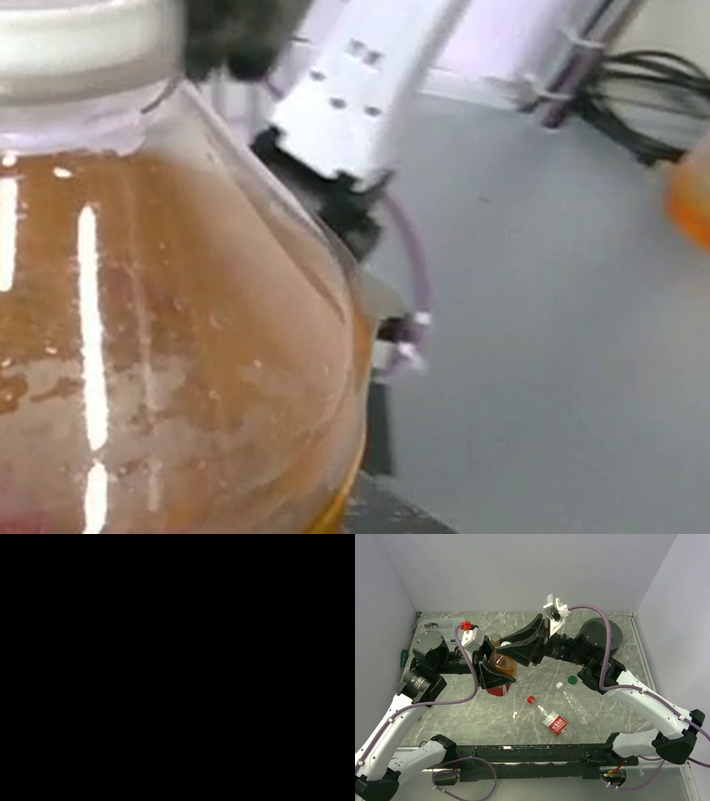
Looking through the camera, the spot at pixel (554, 149) is about 91 centimetres away.
In this image, the depth of the spot at pixel (566, 228) is roughly 84 centimetres.
Seen from the camera, the spot at pixel (300, 263) lies at a depth of 8 centimetres.
Along the camera's viewing axis, the bottle at (3, 413) is 6 centimetres out.
The spot at pixel (352, 39) lies at roughly 54 centimetres from the camera.
In camera coordinates, the spot at pixel (696, 120) has a depth of 100 centimetres.
